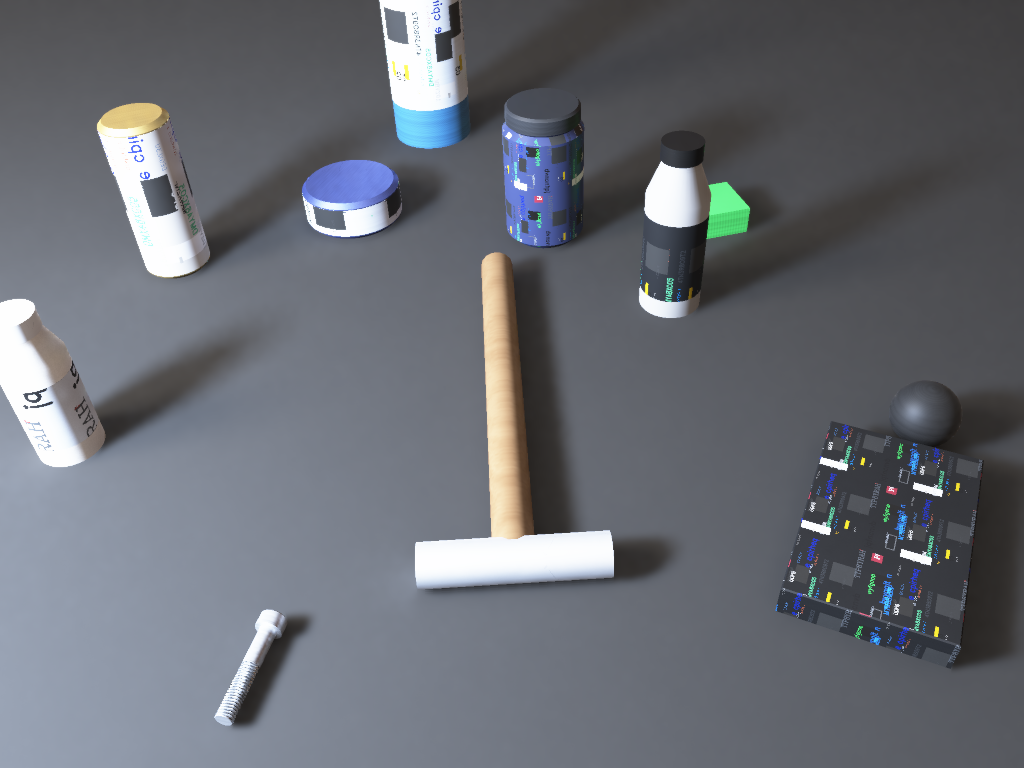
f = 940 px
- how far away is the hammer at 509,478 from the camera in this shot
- About 56.2cm
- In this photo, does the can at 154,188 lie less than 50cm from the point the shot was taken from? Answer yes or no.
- No
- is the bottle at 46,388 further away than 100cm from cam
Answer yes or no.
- No
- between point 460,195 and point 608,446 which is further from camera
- Point 460,195
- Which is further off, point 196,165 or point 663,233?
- Point 196,165
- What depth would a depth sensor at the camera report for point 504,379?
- About 63.0cm
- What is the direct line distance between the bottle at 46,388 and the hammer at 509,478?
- About 29.2cm
